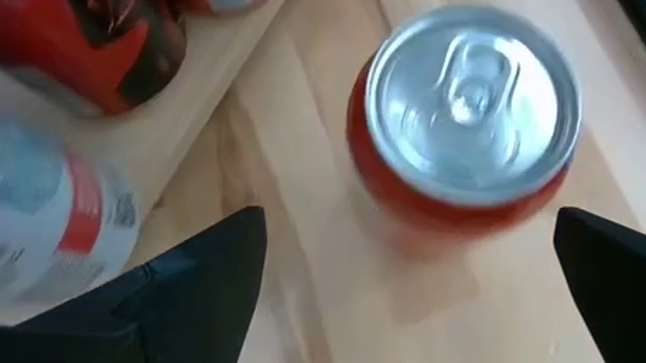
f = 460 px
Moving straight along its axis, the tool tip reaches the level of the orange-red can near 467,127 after 1.4 cm.
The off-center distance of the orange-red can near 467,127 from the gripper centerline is 1.2 cm to the right.
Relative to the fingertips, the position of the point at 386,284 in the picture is lower.
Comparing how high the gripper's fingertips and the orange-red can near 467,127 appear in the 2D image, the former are lower.
